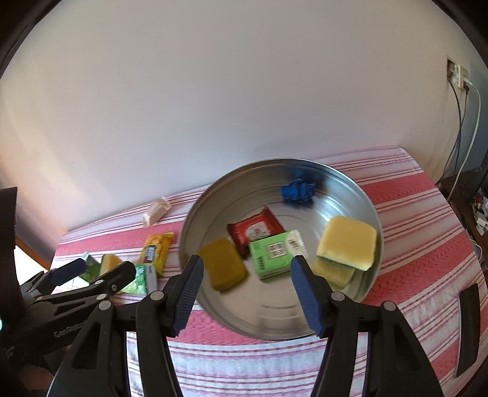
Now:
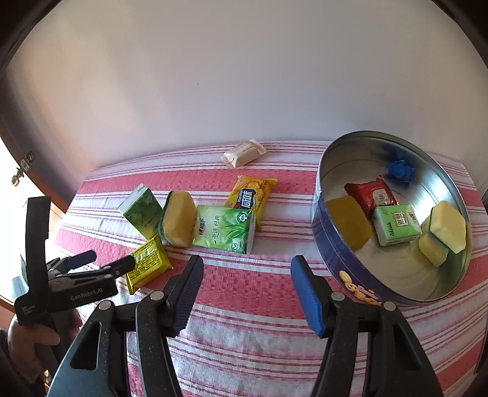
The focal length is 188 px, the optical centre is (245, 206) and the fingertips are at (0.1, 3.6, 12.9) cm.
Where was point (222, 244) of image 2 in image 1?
[134, 290]
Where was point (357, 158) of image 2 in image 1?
[250, 191]
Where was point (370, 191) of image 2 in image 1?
[244, 228]
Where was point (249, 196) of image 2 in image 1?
[152, 250]
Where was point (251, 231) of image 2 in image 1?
[151, 279]
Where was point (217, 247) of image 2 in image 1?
[132, 292]
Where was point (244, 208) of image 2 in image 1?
[148, 261]
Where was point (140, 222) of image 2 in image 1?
[89, 279]
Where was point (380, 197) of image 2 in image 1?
[255, 231]
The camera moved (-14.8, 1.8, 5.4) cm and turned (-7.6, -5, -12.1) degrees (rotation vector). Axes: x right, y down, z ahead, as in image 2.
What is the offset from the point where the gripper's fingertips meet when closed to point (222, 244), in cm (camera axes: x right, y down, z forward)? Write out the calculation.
In image 1: (134, 290)
Lens distortion: too large to triangulate
Depth ≈ 21.4 cm
Right of the camera = (x − centre x) × depth ÷ focal length = (222 − 245) × 21.4 ÷ 188 = -2.6 cm
Down from the camera = (y − centre y) × depth ÷ focal length = (244 − 206) × 21.4 ÷ 188 = 4.3 cm
From the fingertips = (right, down, depth) − fingertips = (-2.6, 4.3, 21.4) − (0.1, 3.6, 12.9) = (-2.7, 0.7, 8.5) cm
Between the fingers? no
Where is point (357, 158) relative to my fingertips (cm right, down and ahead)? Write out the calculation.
In image 1: (250, 191)
Lens distortion: too large to triangulate
Depth ≈ 24.7 cm
Right of the camera ≈ 17.2 cm
Down from the camera ≈ -7.5 cm
From the fingertips = (right, down, depth) − fingertips = (17.2, -7.5, 24.7) − (0.1, 3.6, 12.9) = (17.1, -11.1, 11.8) cm
Between the fingers? no
